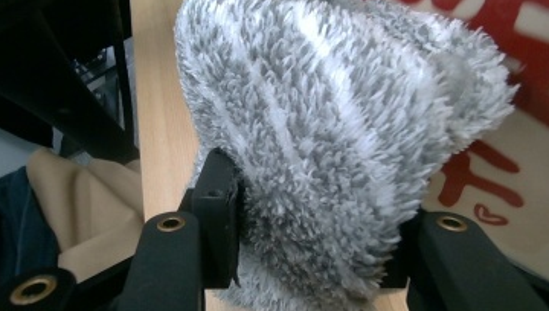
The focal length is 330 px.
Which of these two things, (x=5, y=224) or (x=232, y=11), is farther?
(x=5, y=224)

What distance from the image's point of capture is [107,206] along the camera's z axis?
25.1cm

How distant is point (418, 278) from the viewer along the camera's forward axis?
2.86 inches

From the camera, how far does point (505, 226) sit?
133 millimetres

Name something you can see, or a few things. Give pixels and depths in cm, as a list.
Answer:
- cloth [339,122]: 7.2 cm

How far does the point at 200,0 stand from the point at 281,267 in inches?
2.79

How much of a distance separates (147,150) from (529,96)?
0.239 metres

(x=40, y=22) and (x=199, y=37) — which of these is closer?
(x=199, y=37)

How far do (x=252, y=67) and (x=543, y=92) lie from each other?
7.8cm

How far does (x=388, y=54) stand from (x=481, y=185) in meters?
0.087

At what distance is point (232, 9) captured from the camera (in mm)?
76

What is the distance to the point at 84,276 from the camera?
20.8 centimetres

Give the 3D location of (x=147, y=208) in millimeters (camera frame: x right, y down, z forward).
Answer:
(-91, 38, 235)

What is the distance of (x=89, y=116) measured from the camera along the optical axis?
14.97 inches

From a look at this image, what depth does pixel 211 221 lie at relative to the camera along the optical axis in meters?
0.074

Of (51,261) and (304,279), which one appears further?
(51,261)

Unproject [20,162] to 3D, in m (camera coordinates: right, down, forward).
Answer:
(-0.929, 0.025, 1.173)

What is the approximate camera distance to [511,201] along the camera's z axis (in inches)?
4.83
